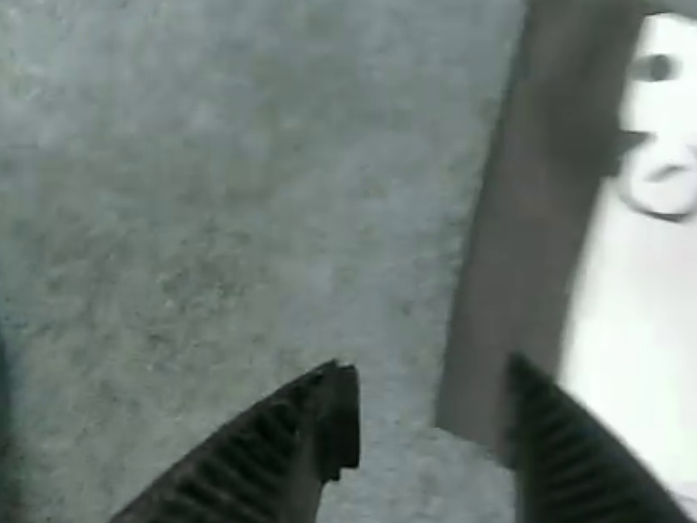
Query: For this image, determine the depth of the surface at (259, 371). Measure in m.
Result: approximately 0.258 m
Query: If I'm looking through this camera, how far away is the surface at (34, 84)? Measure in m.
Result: approximately 0.256 m
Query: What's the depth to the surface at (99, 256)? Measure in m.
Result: approximately 0.257 m
